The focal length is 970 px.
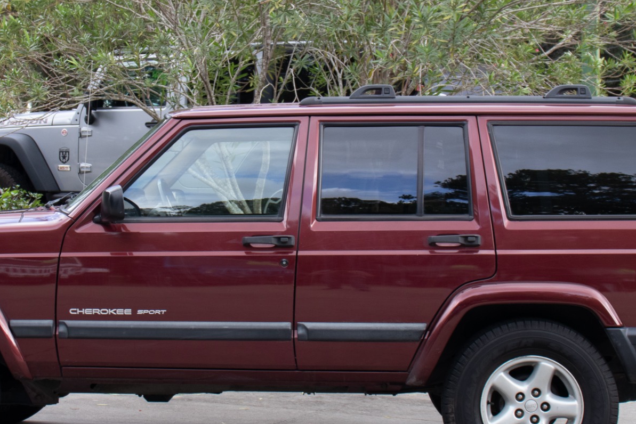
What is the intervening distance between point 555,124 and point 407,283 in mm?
1140

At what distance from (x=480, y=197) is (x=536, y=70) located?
3.58 meters

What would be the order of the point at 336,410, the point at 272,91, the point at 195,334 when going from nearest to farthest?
the point at 195,334 → the point at 336,410 → the point at 272,91

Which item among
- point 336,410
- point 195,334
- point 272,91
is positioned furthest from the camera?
point 272,91

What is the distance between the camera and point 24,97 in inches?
328

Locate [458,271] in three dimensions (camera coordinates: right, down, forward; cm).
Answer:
(67, 29, 473)

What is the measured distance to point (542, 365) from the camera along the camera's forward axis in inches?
188

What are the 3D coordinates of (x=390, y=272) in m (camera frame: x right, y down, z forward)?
(0.35, 0.29, 4.72)

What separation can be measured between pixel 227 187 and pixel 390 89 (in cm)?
101

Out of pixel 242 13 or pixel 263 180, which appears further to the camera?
pixel 242 13

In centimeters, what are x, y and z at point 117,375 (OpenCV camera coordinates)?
(-100, 81, 479)

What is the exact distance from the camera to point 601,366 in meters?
4.76

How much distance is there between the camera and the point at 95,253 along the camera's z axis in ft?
15.6

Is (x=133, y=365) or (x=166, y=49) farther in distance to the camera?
(x=166, y=49)

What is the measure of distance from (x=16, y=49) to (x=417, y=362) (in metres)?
4.82

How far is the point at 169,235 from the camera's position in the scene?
4759 millimetres

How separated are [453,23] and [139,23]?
8.68ft

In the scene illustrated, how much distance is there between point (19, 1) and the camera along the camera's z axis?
8.11 metres

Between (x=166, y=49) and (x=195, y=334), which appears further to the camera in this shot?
(x=166, y=49)

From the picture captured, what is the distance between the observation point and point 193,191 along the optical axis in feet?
16.0

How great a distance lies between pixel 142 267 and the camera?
473cm

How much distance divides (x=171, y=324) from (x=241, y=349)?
36 centimetres

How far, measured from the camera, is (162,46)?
7.39 meters
